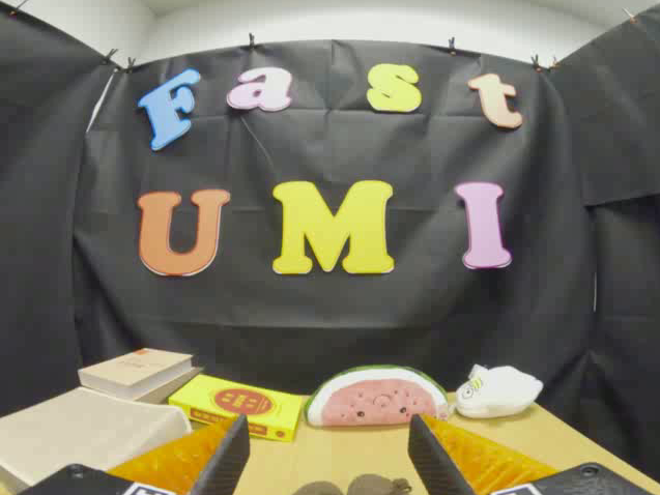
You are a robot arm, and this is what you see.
depth of the watermelon-slice plush near (378, 399) 60.0 cm
Tell me how far into the scene the white plush toy near (497, 390) sits, measured from the camera. 53.7 cm
How far is the spot at (231, 223) from where the picture was taken? 105.9 cm
